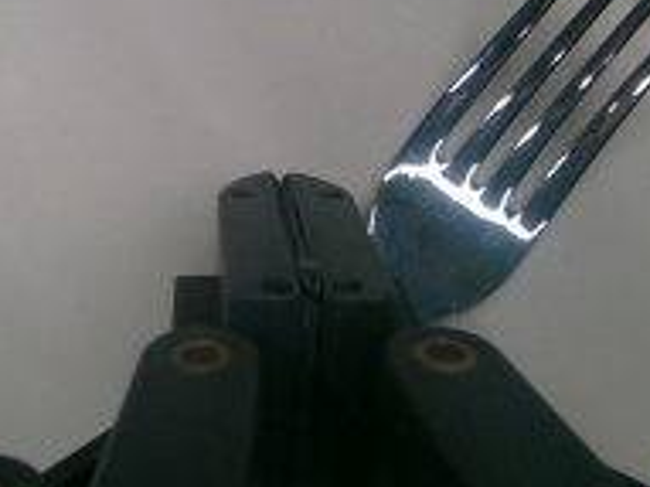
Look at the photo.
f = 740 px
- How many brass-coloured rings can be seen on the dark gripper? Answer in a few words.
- Two rings
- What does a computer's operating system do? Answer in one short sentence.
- It manages the computer's hardware and lets other programs run on it.
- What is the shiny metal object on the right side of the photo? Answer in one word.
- Fork
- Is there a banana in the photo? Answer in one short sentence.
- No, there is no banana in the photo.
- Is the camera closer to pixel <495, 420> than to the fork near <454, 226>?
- Yes.
